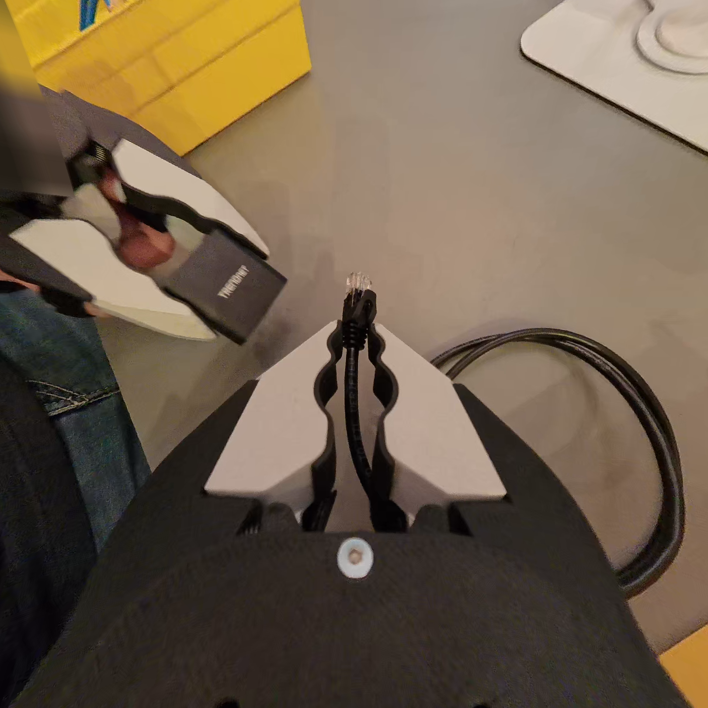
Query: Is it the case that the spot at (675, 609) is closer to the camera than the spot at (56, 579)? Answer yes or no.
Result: Yes.
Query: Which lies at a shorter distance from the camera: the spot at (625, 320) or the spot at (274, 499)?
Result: The spot at (274, 499).
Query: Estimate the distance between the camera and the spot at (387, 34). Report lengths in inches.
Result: Roughly 12in.
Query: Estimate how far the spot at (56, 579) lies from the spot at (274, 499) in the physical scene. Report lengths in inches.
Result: Roughly 10in.
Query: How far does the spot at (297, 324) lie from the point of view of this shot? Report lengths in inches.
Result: Roughly 9in.
